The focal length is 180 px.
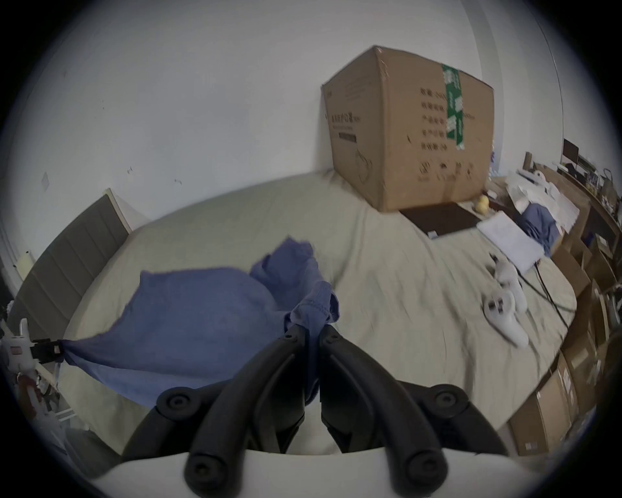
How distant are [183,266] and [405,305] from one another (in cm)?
58.0

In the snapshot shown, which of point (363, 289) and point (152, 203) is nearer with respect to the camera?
point (363, 289)

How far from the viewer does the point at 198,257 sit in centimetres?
49.5

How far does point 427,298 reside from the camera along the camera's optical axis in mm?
288

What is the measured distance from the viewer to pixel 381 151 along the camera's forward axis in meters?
0.44

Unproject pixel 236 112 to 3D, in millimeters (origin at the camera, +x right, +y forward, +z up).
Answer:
(-389, 742, 717)

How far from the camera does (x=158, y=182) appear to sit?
0.85m

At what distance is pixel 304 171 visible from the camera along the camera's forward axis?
1027 millimetres

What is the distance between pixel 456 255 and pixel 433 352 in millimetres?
255

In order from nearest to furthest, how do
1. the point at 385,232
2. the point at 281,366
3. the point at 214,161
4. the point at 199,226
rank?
1. the point at 281,366
2. the point at 385,232
3. the point at 199,226
4. the point at 214,161

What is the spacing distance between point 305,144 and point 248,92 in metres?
0.43

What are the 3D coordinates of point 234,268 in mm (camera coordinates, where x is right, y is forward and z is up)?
(-186, 421, -46)

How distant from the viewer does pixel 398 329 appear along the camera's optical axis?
0.26 meters

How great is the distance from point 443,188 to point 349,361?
0.67 meters

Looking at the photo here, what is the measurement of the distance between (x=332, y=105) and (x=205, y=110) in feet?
2.17

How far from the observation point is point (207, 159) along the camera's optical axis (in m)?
0.86

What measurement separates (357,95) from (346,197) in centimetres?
36.9

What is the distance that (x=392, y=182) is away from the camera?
484 millimetres

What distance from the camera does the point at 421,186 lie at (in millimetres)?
499

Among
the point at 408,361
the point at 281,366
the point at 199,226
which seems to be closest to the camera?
the point at 281,366

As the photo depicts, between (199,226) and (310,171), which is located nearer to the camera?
(199,226)

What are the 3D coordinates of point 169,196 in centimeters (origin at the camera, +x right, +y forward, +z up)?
(-89.9, 91.9, 33.3)

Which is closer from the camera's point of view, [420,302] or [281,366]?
[281,366]
